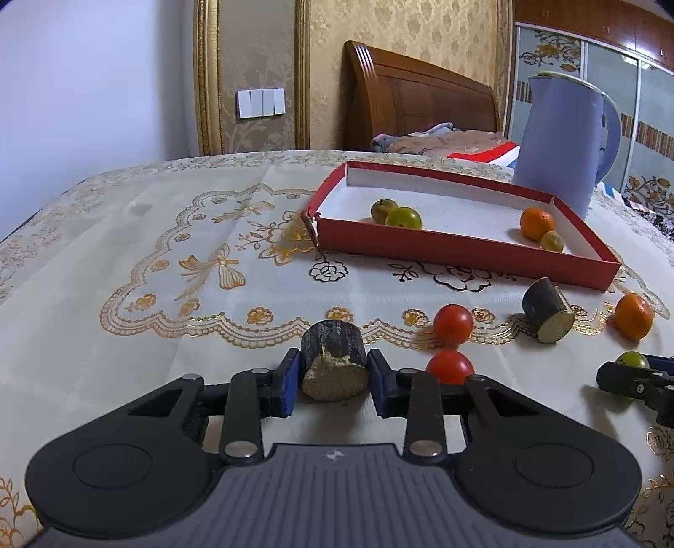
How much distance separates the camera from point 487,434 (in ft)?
0.199

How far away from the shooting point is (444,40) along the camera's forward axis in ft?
4.785

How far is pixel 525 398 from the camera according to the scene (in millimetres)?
76

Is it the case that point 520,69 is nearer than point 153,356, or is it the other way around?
point 153,356

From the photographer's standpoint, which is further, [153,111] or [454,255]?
[153,111]

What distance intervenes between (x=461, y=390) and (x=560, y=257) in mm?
224

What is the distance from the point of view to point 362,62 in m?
1.035

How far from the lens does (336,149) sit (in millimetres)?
1241

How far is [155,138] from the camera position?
2.491 ft

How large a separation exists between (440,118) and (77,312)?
1828mm

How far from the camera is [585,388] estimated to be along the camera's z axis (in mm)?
155

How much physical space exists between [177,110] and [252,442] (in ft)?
3.287

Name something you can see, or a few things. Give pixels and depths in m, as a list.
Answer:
- tablecloth [169, 295]: 0.224 m
- dark sugarcane chunk [334, 365]: 0.135 m

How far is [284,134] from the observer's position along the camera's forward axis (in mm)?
992

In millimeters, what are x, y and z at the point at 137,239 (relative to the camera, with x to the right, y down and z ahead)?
(-217, -46, 298)

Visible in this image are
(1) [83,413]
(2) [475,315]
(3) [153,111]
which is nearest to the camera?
(1) [83,413]

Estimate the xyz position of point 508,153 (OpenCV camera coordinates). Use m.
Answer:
(0.973, -0.712, 1.471)

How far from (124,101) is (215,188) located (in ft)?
1.926
